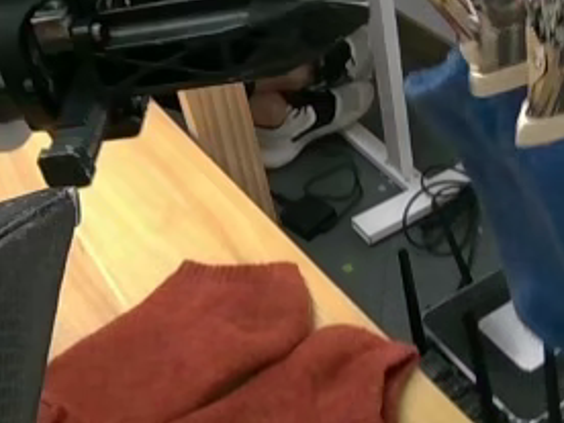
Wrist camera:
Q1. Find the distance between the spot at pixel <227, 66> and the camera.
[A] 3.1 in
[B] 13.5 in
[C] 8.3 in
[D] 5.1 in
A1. C

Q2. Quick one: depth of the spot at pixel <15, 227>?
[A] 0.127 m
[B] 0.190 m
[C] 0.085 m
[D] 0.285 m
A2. C

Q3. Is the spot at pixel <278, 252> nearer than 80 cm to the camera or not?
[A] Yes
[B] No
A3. A

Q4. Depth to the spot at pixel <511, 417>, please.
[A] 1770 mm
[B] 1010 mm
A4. B

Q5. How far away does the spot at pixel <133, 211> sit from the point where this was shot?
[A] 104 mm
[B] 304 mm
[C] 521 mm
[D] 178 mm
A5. C

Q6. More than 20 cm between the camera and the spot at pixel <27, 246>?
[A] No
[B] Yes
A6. A

